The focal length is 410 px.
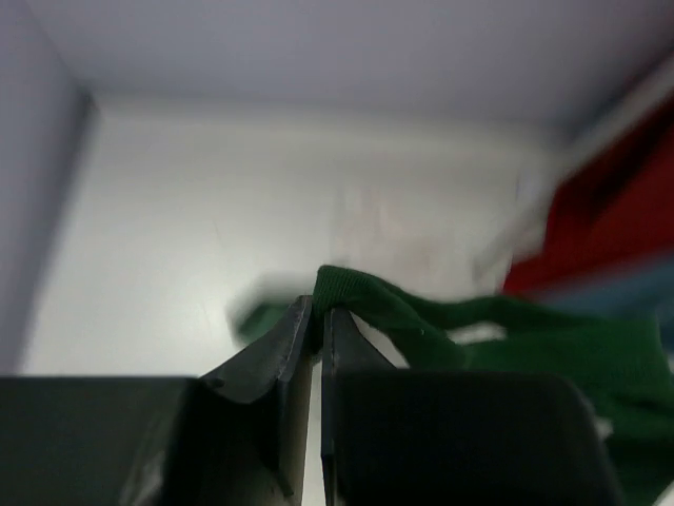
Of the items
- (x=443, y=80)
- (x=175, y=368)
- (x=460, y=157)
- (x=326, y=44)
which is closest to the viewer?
(x=175, y=368)

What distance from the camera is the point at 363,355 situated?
9.1 cm

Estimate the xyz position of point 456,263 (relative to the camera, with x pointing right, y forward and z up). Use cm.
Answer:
(17.2, 56.9, -0.5)

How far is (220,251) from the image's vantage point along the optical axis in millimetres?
544

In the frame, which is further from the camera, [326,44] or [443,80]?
[443,80]

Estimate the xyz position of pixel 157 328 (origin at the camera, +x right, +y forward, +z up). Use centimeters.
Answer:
(-21.3, 49.9, -8.4)

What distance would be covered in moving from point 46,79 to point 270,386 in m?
0.629

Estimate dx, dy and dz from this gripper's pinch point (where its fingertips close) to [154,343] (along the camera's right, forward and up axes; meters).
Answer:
(-0.209, 0.343, -0.084)

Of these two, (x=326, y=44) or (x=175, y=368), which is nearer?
(x=175, y=368)

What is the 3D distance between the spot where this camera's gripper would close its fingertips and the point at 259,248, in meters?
0.413

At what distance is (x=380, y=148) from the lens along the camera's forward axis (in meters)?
0.631

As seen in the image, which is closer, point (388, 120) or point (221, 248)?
point (221, 248)

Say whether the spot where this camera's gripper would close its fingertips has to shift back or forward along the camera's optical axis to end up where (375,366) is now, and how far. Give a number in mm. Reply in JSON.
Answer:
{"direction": "back", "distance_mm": 65}

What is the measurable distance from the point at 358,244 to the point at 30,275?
0.418 meters

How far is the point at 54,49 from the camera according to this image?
535mm

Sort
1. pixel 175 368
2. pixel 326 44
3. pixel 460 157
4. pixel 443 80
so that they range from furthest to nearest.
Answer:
1. pixel 460 157
2. pixel 443 80
3. pixel 326 44
4. pixel 175 368

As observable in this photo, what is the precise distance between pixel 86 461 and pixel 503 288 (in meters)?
0.585

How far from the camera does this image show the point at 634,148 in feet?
1.587

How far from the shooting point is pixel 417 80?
57.6 cm

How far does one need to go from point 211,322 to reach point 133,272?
0.399 feet

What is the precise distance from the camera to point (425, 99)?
0.610 m

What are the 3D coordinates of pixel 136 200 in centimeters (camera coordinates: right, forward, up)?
(-26.8, 56.0, 8.0)

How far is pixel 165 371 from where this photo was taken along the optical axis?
0.482 meters

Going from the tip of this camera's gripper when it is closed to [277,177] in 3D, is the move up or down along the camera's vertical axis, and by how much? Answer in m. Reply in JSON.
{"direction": "up", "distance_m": 0.135}

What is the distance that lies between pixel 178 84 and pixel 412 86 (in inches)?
13.35

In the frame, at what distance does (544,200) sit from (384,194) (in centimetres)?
22.7

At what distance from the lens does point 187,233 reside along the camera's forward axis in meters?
0.549
